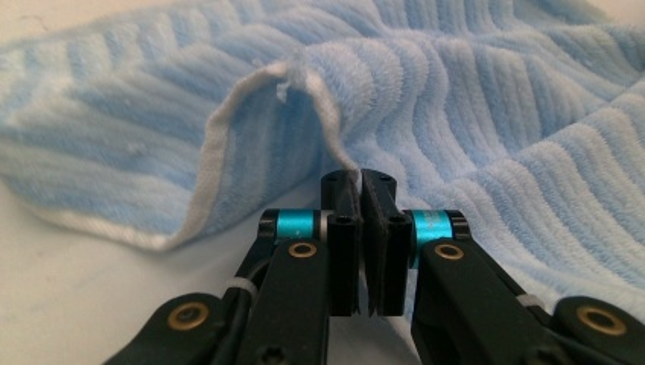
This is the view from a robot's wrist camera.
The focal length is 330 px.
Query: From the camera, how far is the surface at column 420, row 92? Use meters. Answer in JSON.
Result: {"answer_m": 0.148}
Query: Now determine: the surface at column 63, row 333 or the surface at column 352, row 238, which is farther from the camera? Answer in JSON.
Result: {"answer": "surface at column 63, row 333"}
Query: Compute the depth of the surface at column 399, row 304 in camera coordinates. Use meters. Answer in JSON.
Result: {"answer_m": 0.080}
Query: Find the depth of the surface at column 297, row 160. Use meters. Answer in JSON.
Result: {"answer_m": 0.116}
